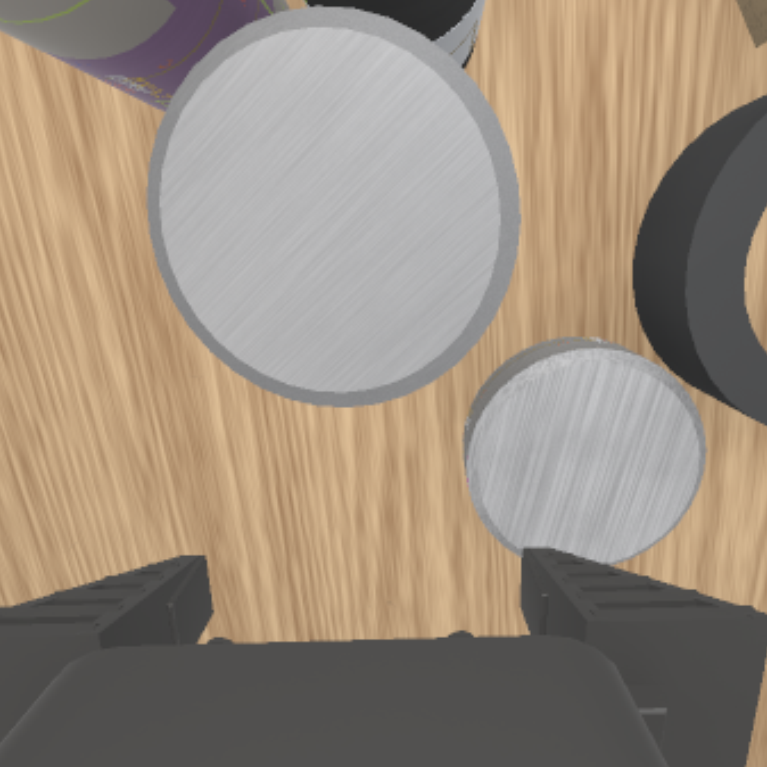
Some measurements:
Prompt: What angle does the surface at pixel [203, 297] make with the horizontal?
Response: approximately 1°

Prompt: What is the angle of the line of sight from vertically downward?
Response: approximately 14°

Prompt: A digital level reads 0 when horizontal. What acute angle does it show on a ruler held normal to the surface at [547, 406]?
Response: approximately 90°

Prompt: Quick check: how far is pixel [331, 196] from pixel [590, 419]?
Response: approximately 130 mm

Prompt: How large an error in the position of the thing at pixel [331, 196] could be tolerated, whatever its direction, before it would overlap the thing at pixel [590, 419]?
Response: approximately 32 mm

